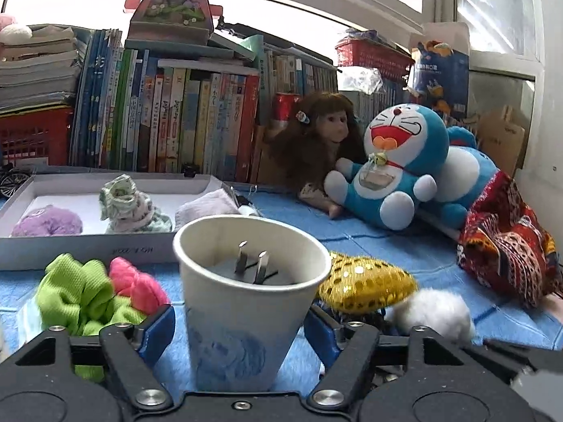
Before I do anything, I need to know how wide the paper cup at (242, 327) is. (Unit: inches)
2.3in

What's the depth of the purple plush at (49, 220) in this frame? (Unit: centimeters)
25.4cm

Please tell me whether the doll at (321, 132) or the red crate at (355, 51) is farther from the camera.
the red crate

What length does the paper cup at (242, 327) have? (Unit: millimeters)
96mm

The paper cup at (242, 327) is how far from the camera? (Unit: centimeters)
12.3cm

